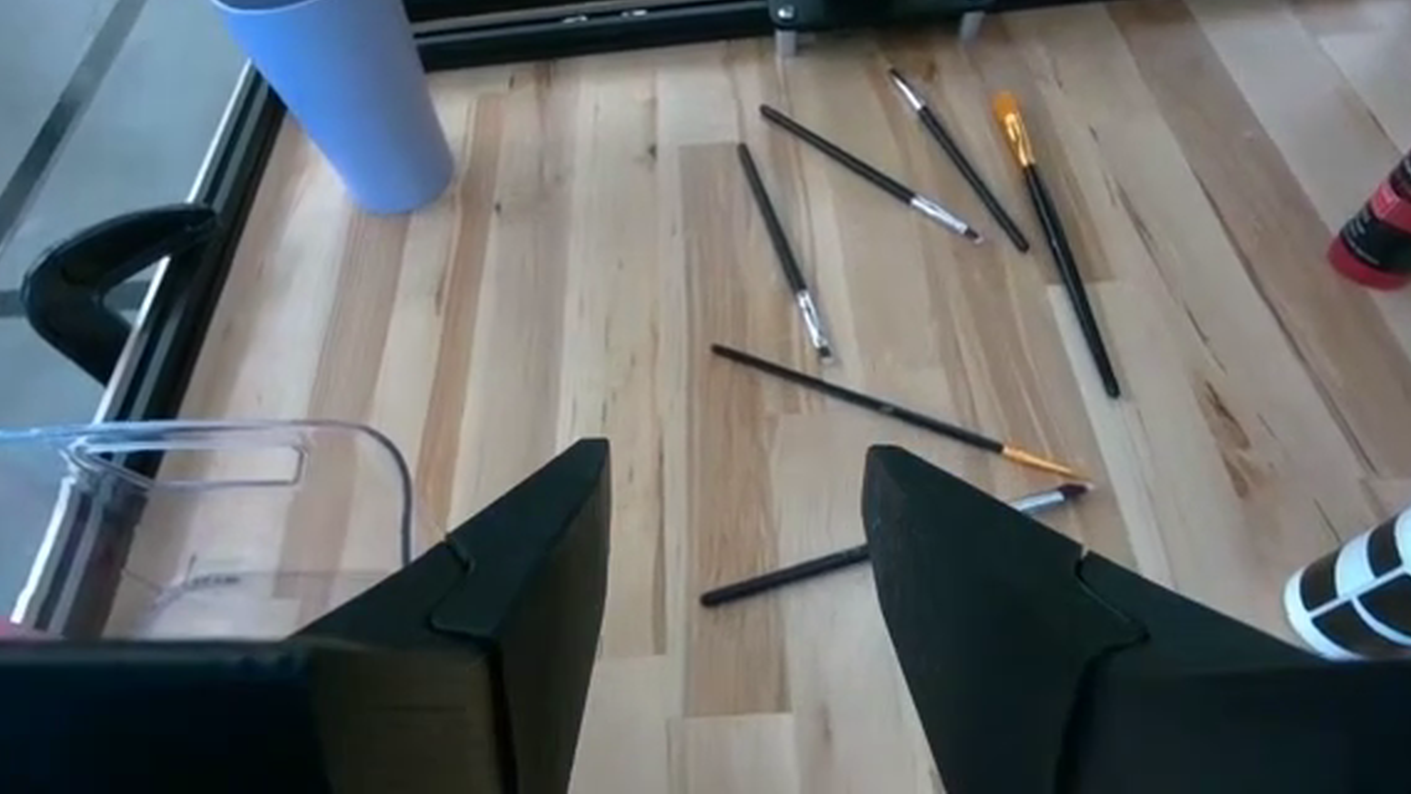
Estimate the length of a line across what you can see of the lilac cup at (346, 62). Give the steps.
True size ≈ 6.8 cm
Endpoints: (285, 104), (407, 23)
Size in pixels = √((407 - 285)² + (104 - 23)²) = 146 px
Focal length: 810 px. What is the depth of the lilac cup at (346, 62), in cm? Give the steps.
Depth = focal length × true size / size in pixels = 810 × 6.8 / 146 = 37.7 cm
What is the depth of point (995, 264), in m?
0.374
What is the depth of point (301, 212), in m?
0.444
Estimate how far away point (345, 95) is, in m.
0.368
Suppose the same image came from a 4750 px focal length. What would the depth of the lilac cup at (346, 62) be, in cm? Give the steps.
Depth = focal length × true size / size in pixels = 4750 × 6.8 / 146 = 221.2 cm
